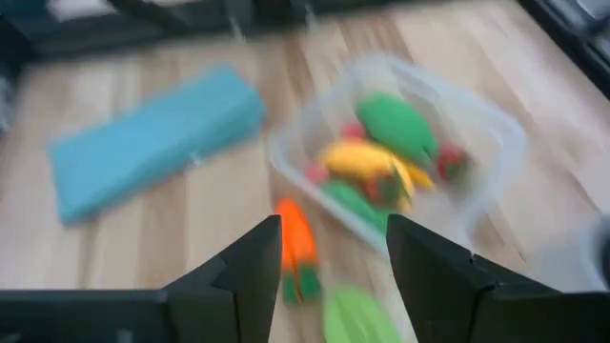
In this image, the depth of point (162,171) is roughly 33.1 centimetres.
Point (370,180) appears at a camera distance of 28.3 centimetres.
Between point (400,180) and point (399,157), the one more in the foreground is point (400,180).
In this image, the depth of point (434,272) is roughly 7.4 centimetres.
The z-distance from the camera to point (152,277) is 28.4 centimetres.
